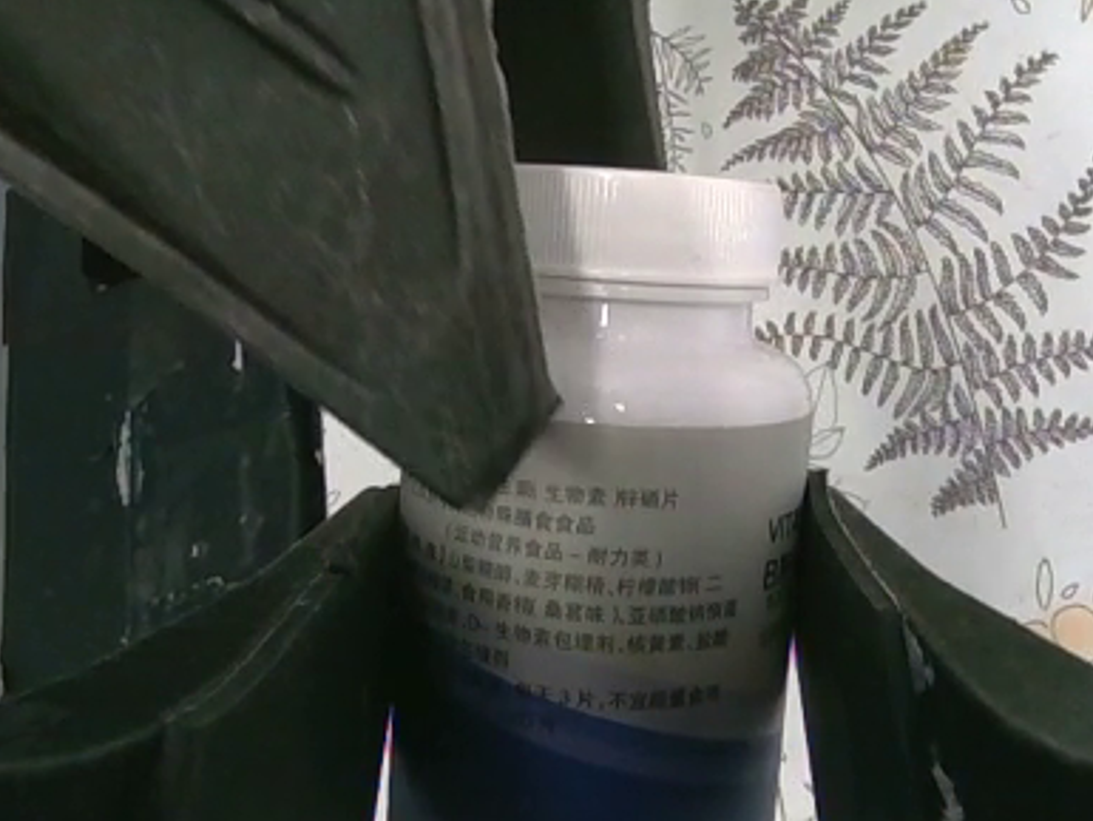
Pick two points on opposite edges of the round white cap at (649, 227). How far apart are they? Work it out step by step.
Physical size ≈ 1.2 cm
Endpoints: (647, 282), (652, 171)
Size in pixels = √((652 − 647)² + (282 − 171)²) = 111 px
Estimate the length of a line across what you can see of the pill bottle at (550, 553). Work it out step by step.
Physical size ≈ 4.3 cm
Endpoints: (407, 540), (786, 575)
Size in pixels = √((786 − 407)² + (575 − 540)²) = 381 px
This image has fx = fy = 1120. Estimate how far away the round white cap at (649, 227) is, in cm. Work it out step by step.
Depth = focal length × physical size ÷ size in pixels = 1120 × 1.2 ÷ 111 = 12.1 cm
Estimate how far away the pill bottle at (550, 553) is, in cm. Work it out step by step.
Depth = focal length × physical size ÷ size in pixels = 1120 × 4.3 ÷ 381 = 12.6 cm
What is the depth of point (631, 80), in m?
0.171
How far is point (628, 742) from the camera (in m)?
0.117
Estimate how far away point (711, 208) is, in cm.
12.0
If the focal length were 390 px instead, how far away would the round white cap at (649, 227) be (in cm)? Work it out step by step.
Depth = focal length × physical size ÷ size in pixels = 390 × 1.2 ÷ 111 = 4.2 cm
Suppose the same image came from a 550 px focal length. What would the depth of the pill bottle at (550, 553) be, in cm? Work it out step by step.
Depth = focal length × physical size ÷ size in pixels = 550 × 4.3 ÷ 381 = 6.2 cm
